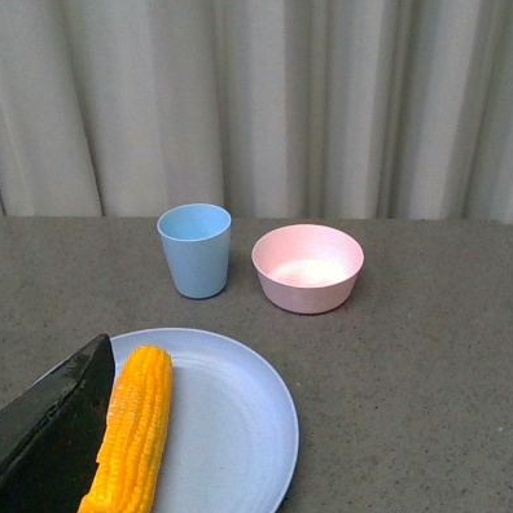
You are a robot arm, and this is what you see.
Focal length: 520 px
Would lining up on the cob mean heading right?
Answer: no
how far away is the cob from the camera in this shot
Answer: around 309mm
Identify whether the end effector should move up or down in the wrist image to point at the cob.
Answer: down
